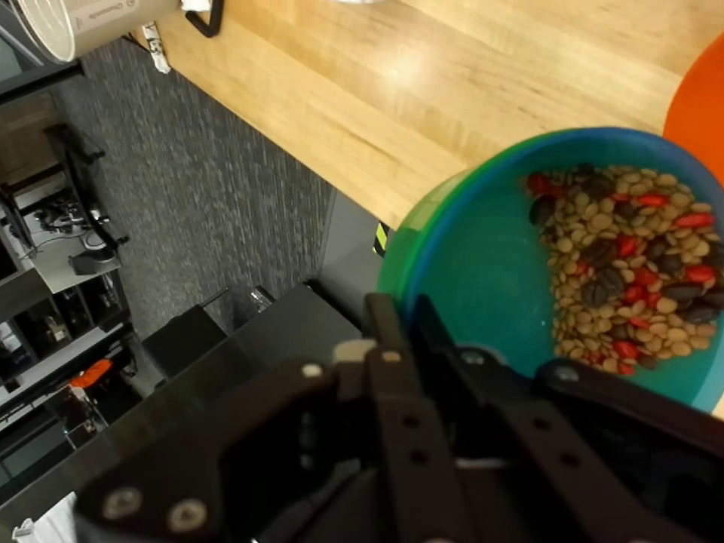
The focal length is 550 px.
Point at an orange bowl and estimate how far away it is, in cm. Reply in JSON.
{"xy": [711, 129], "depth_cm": 23.1}
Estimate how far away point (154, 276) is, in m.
3.995
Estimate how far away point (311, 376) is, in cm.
11.6
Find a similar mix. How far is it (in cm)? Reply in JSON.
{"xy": [641, 262], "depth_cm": 18.5}
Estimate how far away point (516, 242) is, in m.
0.200
